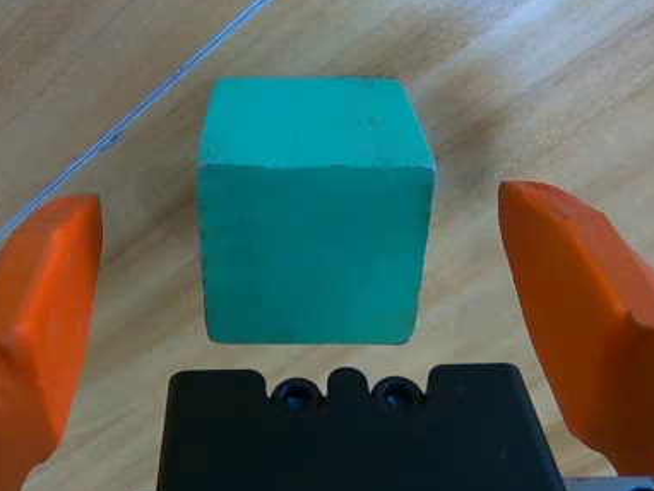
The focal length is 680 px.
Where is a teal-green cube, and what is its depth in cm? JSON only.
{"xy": [315, 206], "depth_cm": 11.9}
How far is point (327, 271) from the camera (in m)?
0.12
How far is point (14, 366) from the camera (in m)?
0.09
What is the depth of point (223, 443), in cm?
7.2
